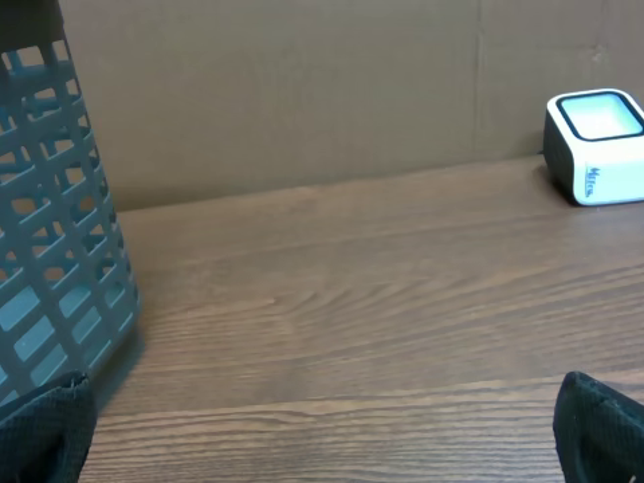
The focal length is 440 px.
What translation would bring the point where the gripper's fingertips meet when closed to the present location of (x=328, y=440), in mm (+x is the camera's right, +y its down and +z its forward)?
(5, 93, 181)

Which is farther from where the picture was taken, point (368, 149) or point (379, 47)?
point (368, 149)

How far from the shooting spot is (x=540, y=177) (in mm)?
538

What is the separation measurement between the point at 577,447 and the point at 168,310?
39.8cm

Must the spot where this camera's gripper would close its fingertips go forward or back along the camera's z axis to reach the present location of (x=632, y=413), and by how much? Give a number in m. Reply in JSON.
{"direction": "back", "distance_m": 0.025}

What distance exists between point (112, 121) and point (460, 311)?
1.743ft

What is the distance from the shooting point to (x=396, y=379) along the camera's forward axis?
1.015ft

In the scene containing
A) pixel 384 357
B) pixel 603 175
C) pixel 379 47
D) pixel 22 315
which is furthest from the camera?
pixel 379 47

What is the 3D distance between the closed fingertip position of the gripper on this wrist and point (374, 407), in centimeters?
21.5

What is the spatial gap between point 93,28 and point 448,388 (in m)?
0.59

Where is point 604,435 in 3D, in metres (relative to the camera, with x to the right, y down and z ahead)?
(0.047, 0.033, 0.072)

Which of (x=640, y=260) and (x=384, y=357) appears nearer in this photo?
(x=384, y=357)

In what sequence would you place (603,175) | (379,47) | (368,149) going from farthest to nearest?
(368,149)
(379,47)
(603,175)

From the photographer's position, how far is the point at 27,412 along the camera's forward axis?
0.245 feet

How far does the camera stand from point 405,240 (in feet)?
1.52

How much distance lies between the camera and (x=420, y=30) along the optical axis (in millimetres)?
535

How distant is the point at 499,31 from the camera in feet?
1.75

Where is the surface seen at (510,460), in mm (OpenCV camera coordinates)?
(108, 126, 247)

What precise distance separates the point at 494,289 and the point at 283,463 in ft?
0.74

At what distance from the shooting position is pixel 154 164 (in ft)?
2.09

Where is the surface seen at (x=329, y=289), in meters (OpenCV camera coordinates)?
(0.007, 0.045, 0.412)

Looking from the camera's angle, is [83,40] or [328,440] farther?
[83,40]

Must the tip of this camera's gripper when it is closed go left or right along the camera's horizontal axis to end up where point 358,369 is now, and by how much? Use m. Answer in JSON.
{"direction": "right", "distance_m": 0.029}

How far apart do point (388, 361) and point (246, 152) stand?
400 mm

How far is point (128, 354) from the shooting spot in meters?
0.36

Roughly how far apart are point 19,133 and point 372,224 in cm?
35.3

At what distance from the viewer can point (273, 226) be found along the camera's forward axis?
543mm
